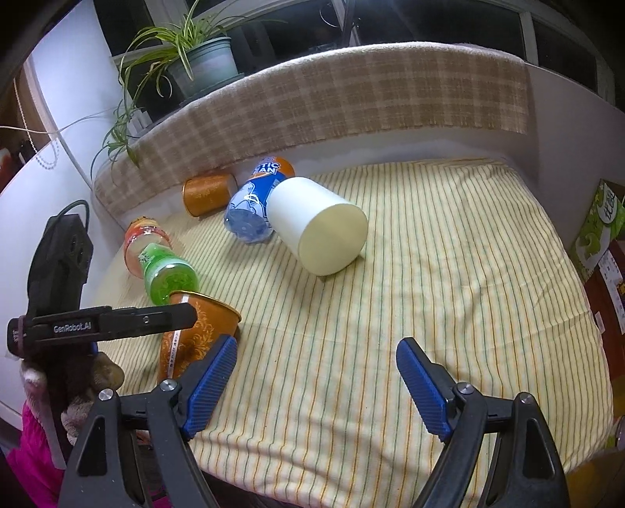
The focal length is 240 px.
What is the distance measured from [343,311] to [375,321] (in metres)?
0.029

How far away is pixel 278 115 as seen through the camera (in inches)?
11.59

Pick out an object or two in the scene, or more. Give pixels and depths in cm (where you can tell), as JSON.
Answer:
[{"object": "potted plant", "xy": [196, 59]}, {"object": "plaid-covered ledge", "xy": [331, 101], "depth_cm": 26.9}]

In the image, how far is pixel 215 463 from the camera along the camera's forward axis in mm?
142

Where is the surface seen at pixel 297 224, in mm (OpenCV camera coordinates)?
(-13, -38, 198)

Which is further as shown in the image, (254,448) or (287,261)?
(287,261)

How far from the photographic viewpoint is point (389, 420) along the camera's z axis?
0.142m

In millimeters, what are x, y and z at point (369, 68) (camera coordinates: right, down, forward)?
(72, -260, 222)

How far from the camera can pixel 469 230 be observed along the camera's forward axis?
21.7cm

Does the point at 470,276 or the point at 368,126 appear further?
the point at 368,126

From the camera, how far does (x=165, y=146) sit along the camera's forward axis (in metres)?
0.335

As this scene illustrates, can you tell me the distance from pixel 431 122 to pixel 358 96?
0.361 feet

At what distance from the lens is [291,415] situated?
16.3 cm

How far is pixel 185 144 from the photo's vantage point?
33.4cm

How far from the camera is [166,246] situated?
0.310 m

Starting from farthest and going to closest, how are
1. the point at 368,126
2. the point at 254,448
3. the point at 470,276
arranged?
the point at 368,126 → the point at 470,276 → the point at 254,448

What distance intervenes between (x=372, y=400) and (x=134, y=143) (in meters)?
0.557

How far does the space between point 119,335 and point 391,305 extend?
20.6 cm
